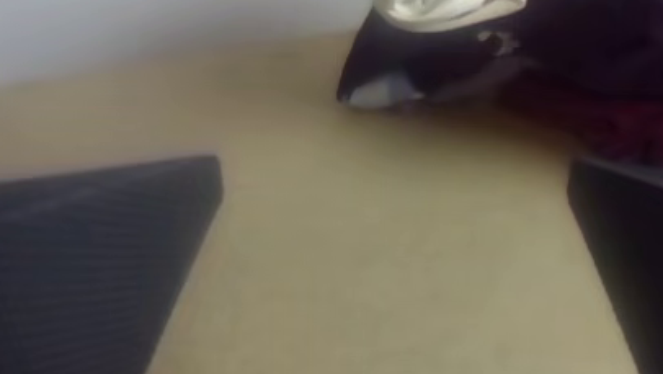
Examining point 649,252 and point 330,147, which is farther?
point 330,147

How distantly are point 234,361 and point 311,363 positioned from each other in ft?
0.116

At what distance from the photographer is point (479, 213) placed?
11.78 inches

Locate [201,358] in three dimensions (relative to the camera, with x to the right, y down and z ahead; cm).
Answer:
(-6.1, 8.3, 25.1)

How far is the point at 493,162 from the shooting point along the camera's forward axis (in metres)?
0.332

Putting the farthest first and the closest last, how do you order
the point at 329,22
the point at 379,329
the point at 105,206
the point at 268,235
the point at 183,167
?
the point at 329,22 → the point at 268,235 → the point at 379,329 → the point at 183,167 → the point at 105,206

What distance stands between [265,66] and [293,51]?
0.113 feet

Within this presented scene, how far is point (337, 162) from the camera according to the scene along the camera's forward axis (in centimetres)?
36.5

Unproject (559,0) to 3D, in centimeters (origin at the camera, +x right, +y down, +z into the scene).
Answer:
(12.0, -9.4, 26.5)

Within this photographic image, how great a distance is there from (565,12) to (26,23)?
0.678 metres

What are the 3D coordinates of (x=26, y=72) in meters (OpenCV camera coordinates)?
(-0.433, -0.131, 0.700)

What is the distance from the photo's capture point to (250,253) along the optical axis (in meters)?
0.307

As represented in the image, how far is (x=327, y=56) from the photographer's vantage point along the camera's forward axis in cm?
50.2

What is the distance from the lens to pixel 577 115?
1.034 feet

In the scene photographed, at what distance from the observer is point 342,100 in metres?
0.409

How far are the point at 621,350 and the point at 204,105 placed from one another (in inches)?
14.34

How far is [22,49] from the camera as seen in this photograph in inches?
26.79

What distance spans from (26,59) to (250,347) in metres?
0.626

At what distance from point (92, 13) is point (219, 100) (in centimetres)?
31.8

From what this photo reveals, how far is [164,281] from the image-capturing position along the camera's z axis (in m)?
0.092

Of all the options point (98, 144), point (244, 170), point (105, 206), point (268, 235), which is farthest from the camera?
point (98, 144)

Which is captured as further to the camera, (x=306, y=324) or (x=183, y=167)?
(x=306, y=324)

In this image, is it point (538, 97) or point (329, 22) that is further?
point (329, 22)
